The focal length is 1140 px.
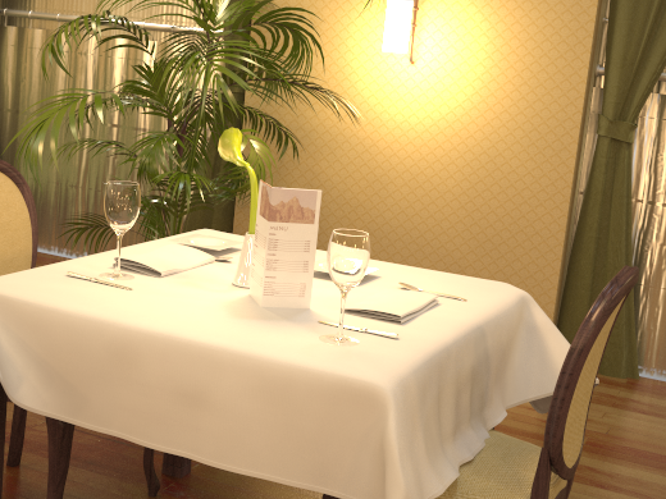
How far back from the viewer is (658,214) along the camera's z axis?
5116 millimetres

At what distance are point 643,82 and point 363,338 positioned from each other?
9.74ft

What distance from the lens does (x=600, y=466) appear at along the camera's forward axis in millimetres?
3988

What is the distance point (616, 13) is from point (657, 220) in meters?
0.93

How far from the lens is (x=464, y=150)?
5.24 metres

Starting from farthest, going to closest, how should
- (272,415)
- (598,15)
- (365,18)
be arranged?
(365,18) > (598,15) > (272,415)

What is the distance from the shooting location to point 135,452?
3626 millimetres

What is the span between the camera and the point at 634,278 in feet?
7.82

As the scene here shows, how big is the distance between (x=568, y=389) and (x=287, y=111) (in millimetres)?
3477

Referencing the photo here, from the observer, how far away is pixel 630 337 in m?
5.12

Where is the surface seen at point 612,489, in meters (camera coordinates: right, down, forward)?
(0.91, 0.78, 3.79)

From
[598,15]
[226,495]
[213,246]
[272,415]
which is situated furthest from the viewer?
[598,15]

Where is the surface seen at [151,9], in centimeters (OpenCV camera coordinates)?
(-97, -129, 604)

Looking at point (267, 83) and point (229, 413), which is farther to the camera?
point (267, 83)

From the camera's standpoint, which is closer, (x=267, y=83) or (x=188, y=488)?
(x=188, y=488)

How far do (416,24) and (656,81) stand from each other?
3.52ft

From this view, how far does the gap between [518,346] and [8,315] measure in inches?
51.4

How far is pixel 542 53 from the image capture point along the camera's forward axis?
504 centimetres

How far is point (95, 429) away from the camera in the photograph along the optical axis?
7.75ft

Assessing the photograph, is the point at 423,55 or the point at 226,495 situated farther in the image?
the point at 423,55

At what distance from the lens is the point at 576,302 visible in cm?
517

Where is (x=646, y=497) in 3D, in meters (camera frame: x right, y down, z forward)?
(1.01, 0.80, 3.76)

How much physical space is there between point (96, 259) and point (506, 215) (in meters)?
2.72
